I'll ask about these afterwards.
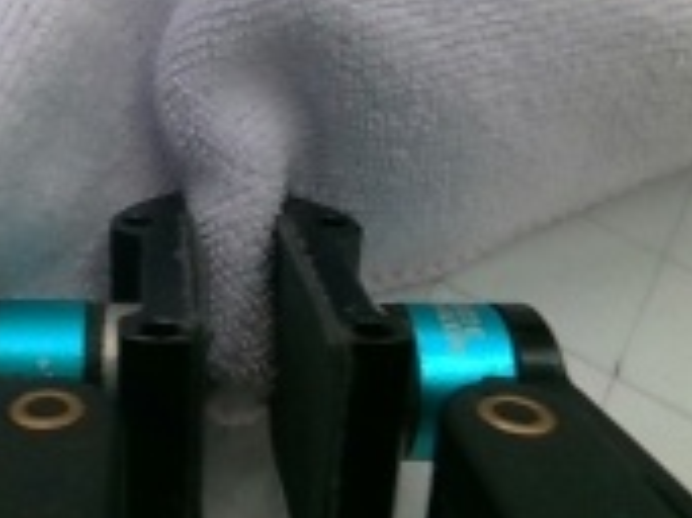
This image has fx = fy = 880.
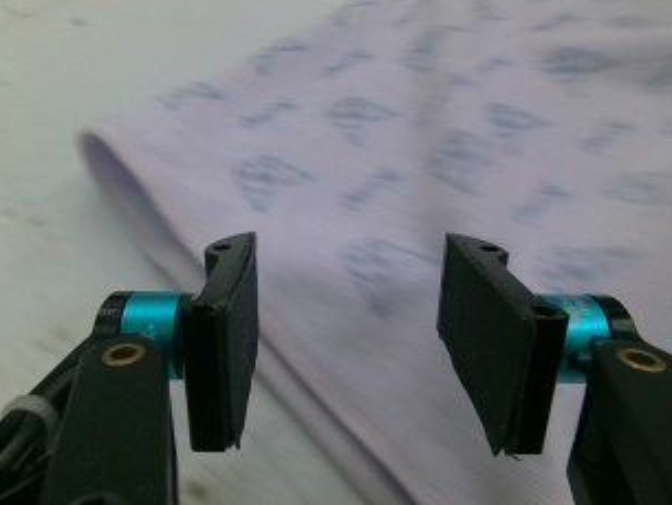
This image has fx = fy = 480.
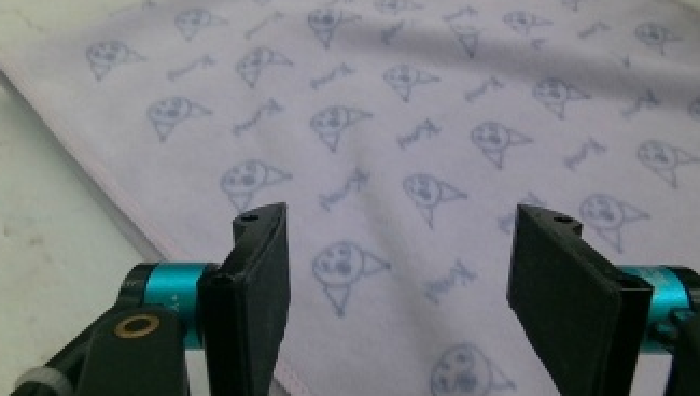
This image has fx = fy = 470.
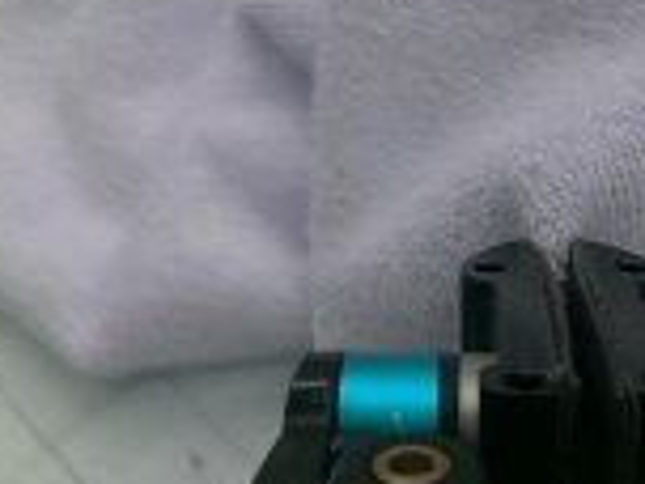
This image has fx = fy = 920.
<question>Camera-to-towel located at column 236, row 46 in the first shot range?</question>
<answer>10.2 cm.</answer>
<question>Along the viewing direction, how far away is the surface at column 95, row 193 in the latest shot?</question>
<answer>17.2 cm.</answer>
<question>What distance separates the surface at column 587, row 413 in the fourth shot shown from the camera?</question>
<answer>8.5 cm.</answer>
